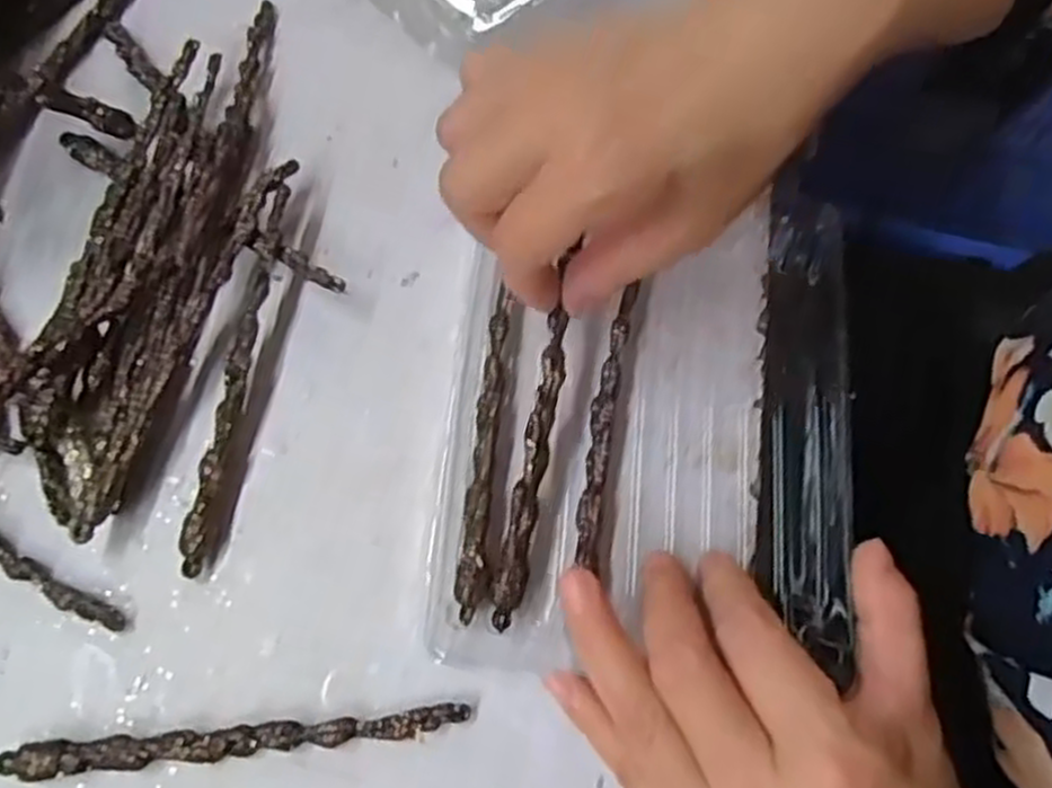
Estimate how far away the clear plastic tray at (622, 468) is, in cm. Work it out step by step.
Endpoints: (834, 210), (837, 684)
Actual size ≈ 17.5 cm
Size in pixels = √((837 - 834)² + (684 - 210)²) = 474 px
Focal length ≈ 860 px
Distance from the camera = focal length × actual size / size in pixels = 860 × 17.5 / 474 = 31.8 cm
